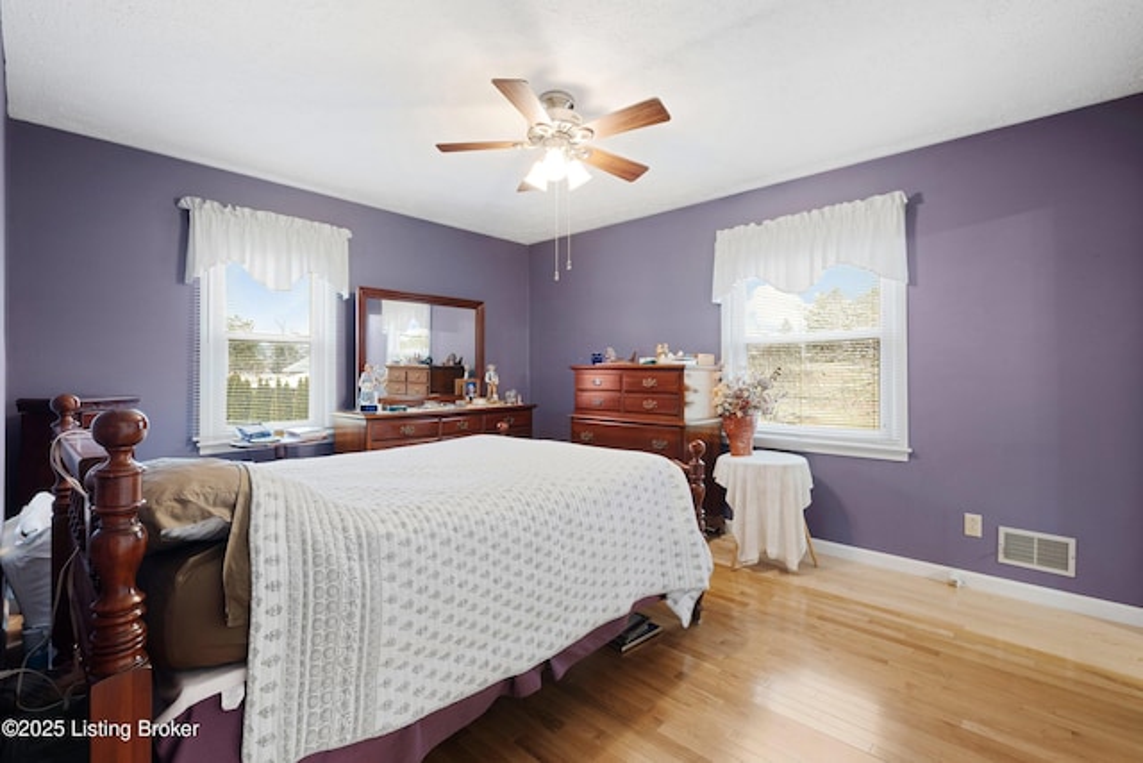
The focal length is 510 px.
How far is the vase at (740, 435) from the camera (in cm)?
336.1
